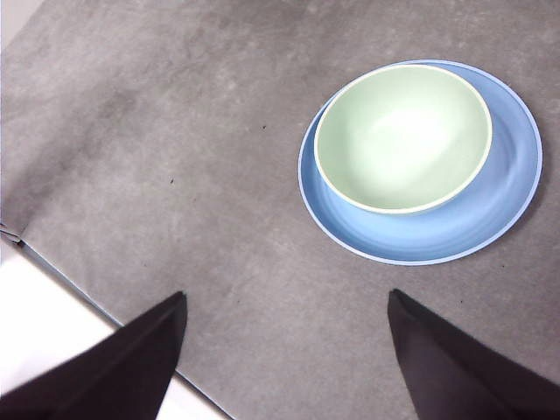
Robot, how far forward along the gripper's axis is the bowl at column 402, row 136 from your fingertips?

27.8cm

